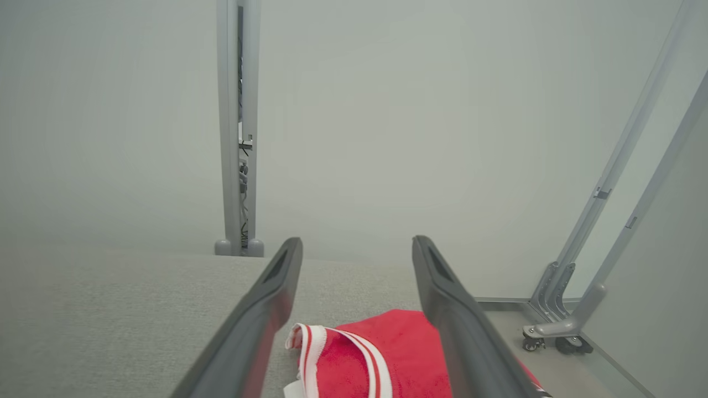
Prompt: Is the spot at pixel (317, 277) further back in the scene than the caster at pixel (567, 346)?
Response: No

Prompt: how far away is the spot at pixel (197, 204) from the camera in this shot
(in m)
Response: About 0.642m

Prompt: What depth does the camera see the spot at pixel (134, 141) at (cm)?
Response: About 56.5cm

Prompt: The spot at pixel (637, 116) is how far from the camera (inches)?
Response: About 27.1in

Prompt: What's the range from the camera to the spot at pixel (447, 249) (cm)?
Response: About 79.7cm

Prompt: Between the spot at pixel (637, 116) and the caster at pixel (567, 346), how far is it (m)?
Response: About 0.672m

